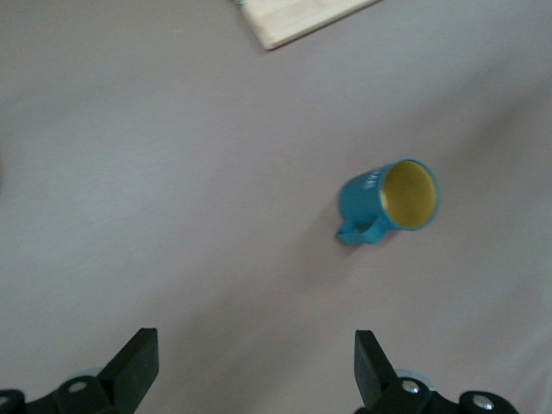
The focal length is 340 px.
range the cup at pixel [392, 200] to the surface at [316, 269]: 5.1 inches.
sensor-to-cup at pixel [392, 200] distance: 16.7 inches.
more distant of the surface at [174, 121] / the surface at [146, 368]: The surface at [174, 121].
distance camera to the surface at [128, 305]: 13.7 inches.
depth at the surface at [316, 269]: 16.7 inches.
